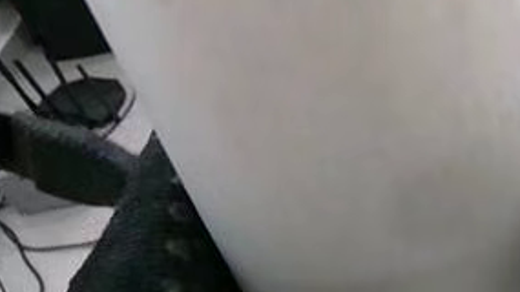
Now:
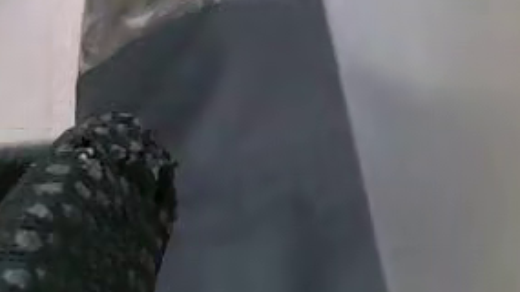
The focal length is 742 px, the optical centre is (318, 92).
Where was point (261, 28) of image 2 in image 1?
hidden
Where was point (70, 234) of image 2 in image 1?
on the gripper
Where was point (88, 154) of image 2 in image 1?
on the gripper
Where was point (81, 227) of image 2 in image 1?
on the gripper
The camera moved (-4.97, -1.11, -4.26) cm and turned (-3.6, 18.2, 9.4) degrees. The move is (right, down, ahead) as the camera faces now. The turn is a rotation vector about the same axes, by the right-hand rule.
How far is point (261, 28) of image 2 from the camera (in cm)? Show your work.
Match in image 1: hidden, so can't triangulate
Estimated depth: about 32.7 cm
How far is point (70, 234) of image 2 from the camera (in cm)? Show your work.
Match in image 1: it moves with the camera, so can't triangulate
Estimated depth: about 7.5 cm
